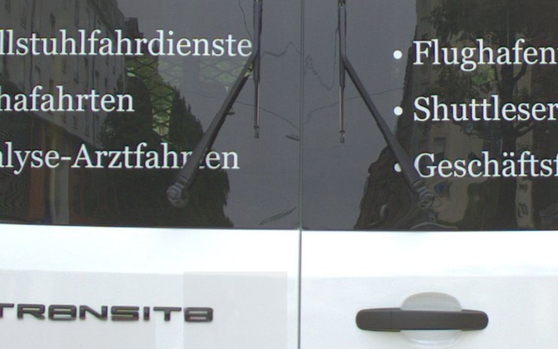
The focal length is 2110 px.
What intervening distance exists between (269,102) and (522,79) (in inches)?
17.9

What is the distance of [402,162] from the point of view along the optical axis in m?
3.82

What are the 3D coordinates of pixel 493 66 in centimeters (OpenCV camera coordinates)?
(40, -20, 392)

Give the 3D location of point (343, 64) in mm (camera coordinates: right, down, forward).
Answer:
(120, -202, 3926)

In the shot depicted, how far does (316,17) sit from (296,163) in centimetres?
26

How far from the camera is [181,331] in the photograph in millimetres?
3761

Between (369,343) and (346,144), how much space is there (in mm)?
367

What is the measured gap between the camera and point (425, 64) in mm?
3901

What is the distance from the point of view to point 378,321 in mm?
3779

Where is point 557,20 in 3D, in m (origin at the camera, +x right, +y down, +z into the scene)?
(0.50, -0.27, 3.75)

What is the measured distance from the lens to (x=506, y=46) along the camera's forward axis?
12.4 feet

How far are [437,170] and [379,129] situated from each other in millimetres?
153

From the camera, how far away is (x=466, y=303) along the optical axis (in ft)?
12.3

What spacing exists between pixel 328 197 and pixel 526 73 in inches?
16.8

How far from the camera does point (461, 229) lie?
379 centimetres

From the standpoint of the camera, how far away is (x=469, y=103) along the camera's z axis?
3.77 m

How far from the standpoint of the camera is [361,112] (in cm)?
373

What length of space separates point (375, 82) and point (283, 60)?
0.18m
